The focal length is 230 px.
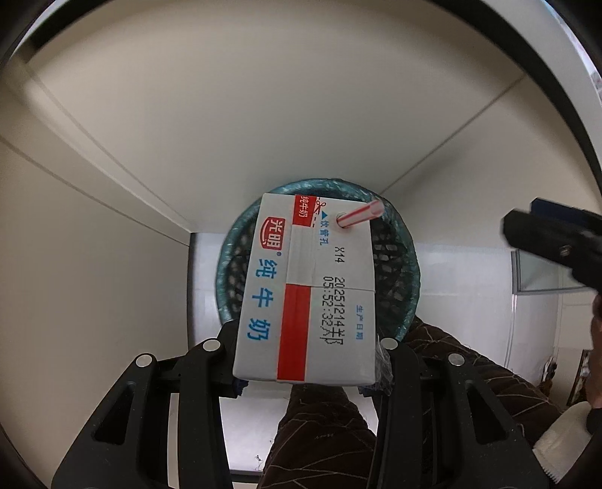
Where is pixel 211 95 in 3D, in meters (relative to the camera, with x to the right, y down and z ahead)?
(-0.067, -0.115, 0.139)

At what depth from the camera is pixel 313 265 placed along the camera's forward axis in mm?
70

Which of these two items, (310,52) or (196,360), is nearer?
(196,360)

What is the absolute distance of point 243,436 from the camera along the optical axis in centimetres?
65.5

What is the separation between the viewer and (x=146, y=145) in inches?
7.59

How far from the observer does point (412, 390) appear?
0.05m

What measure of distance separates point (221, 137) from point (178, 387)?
0.695 feet

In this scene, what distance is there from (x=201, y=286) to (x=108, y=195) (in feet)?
1.59

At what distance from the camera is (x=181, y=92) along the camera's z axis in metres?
0.13

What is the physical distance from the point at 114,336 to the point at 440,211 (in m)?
0.63

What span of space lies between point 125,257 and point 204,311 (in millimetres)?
414

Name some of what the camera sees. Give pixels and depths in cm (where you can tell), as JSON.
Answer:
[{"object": "teal mesh trash basket", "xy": [399, 278]}, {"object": "red-and-white striped straw", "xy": [360, 214], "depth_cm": 6.8}, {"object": "milk carton", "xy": [307, 301], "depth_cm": 6.5}]

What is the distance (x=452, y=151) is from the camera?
0.634 feet

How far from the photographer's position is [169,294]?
0.53 meters

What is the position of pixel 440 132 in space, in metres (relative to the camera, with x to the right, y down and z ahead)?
(0.132, -0.107, 0.167)

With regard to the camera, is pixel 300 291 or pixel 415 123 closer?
pixel 300 291

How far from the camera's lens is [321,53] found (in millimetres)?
105

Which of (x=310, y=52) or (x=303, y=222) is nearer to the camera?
(x=303, y=222)
